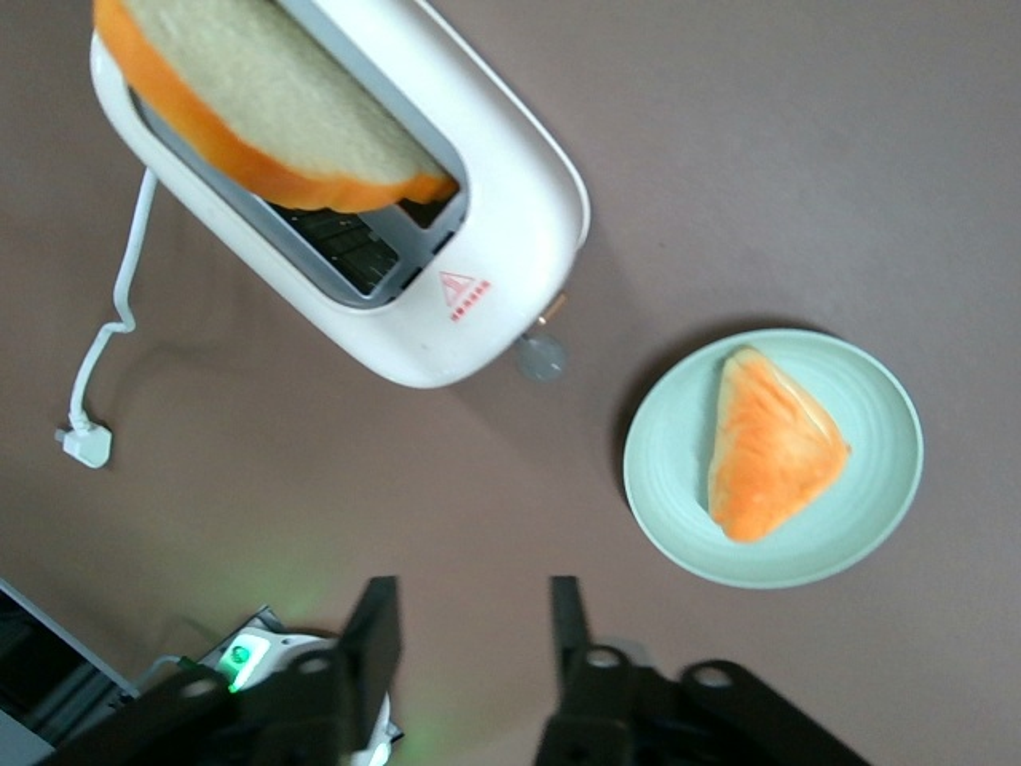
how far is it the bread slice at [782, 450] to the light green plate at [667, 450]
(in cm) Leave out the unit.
8.3

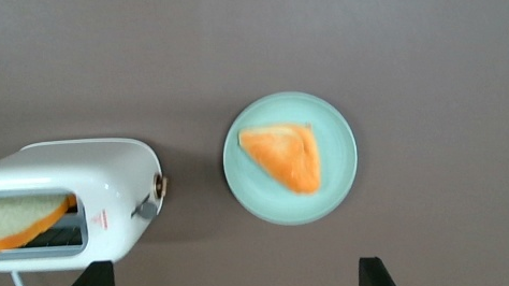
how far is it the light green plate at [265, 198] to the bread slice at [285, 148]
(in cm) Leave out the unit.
9.9

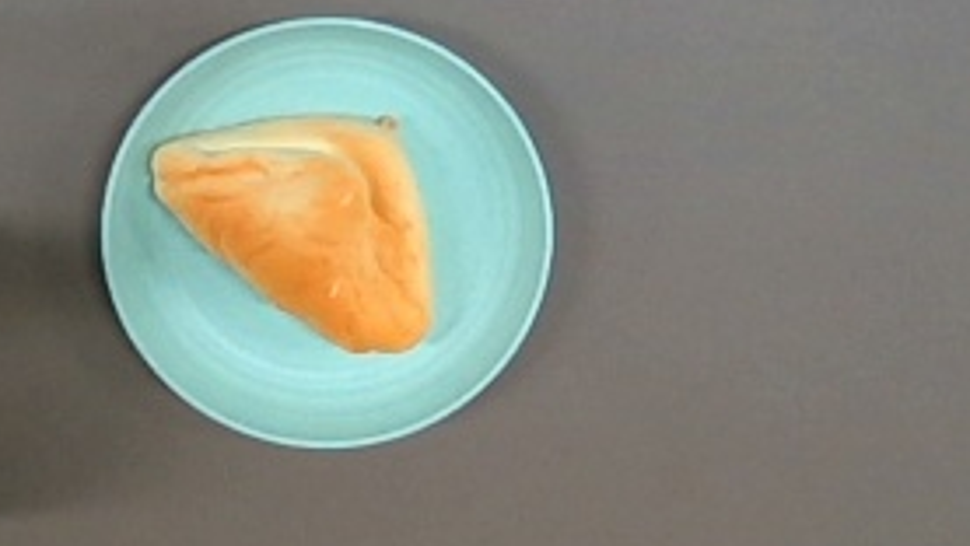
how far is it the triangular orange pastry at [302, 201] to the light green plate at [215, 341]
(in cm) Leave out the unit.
9.6

